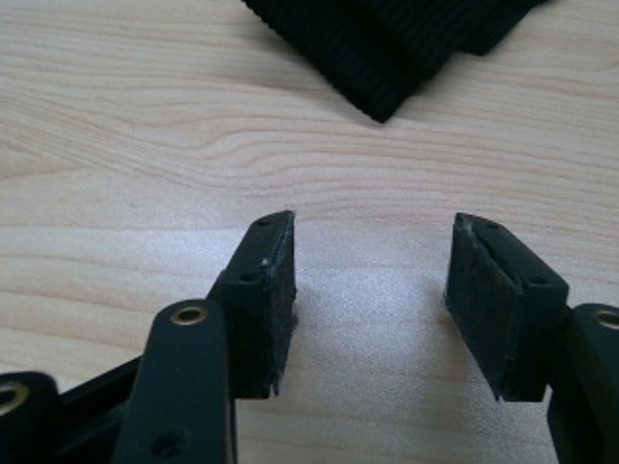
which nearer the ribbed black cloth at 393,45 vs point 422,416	point 422,416
